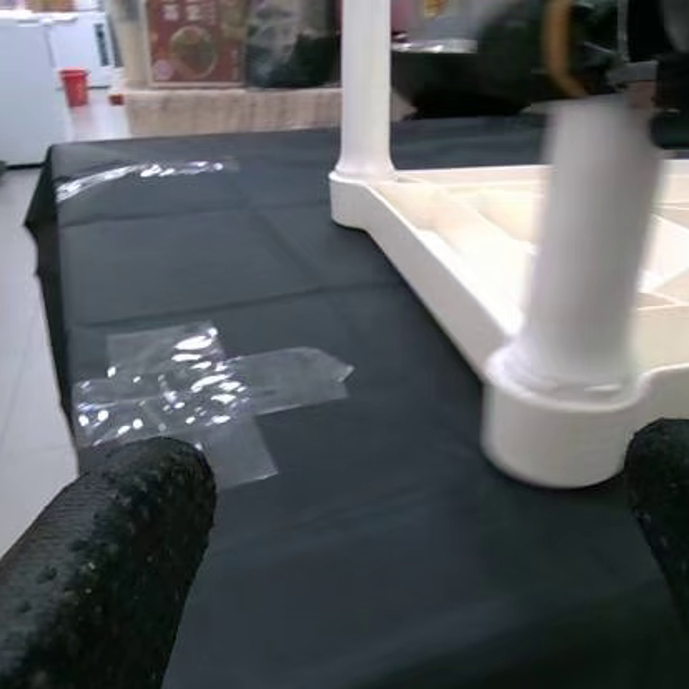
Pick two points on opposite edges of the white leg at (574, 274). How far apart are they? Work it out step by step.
Physical size ≈ 13.4 cm
Edge pixels: (552, 483), (593, 99)
Size in the image = √((593 − 552)² + (483 − 99)²) = 386 px
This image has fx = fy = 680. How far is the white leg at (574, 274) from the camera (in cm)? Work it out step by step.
Depth = focal length × physical size / size in the image = 680 × 13.4 / 386 = 23.6 cm
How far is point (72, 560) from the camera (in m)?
0.066
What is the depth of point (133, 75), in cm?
125.3
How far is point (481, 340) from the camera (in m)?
0.323
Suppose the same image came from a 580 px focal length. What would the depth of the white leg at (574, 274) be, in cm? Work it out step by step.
Depth = focal length × physical size / size in the image = 580 × 13.4 / 386 = 20.1 cm
